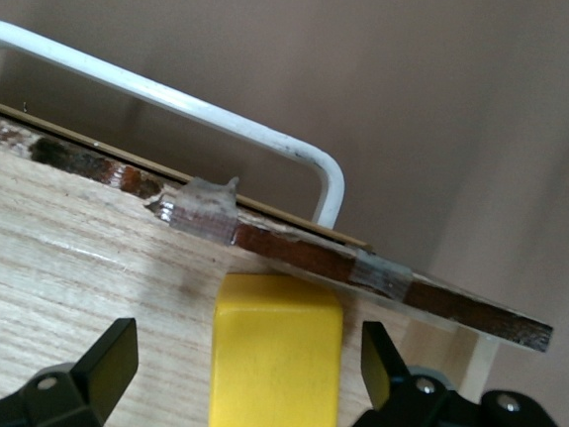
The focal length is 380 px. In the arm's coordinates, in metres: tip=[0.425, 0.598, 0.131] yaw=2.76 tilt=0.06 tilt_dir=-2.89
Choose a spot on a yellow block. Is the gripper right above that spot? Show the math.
Yellow block: pixel (276, 349)
Spot straight below the gripper: (253, 330)
Gap right in the picture ~ 0.009 m
Gap up in the picture ~ 0.001 m
Picture right, in the arm's axes = (cos(yaw), sin(yaw)) = (cos(2.76), sin(2.76)) = (-0.928, 0.372)
Picture up, in the arm's axes = (-sin(yaw), cos(yaw)) = (-0.372, -0.928)
Move = gap right * picture right + gap up * picture up = 0.009 * (-0.928, 0.372) + 0.001 * (-0.372, -0.928) = (-0.009, 0.002) m
New position = tip + move = (0.425, 0.598) + (-0.009, 0.002) = (0.416, 0.600) m
Length of the move = sqrt((-0.009)**2 + 0.002**2) = 0.009 m
Lined up (within 0.02 m)? 0.009 < 0.02, so yes
